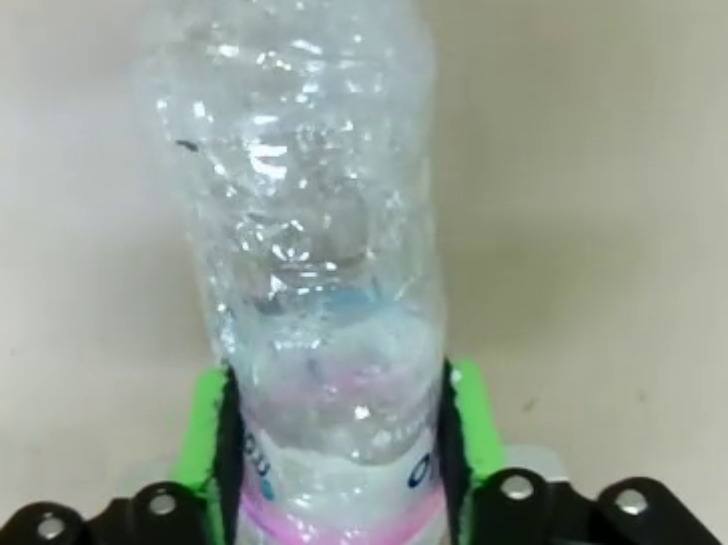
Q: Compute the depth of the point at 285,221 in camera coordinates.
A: about 4.5 inches
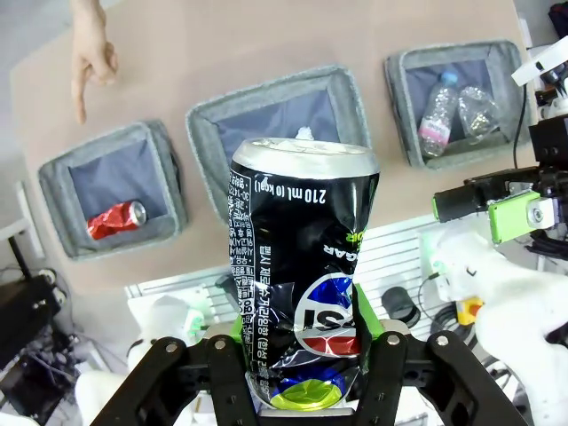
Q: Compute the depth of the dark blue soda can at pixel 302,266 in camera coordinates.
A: about 4.2 inches
